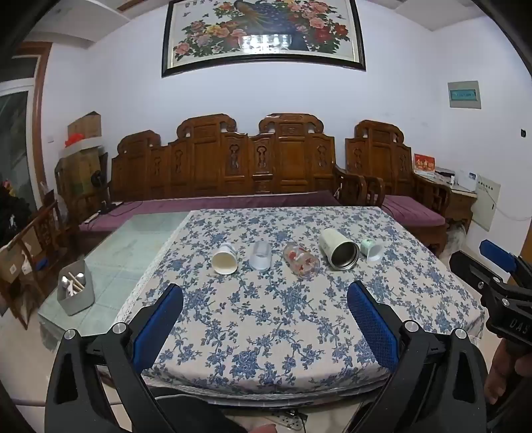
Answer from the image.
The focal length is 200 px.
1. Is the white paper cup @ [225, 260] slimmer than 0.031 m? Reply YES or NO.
NO
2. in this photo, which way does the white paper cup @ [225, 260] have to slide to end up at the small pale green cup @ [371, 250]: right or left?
right
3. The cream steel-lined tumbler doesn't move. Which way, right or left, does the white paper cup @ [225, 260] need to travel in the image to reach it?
right
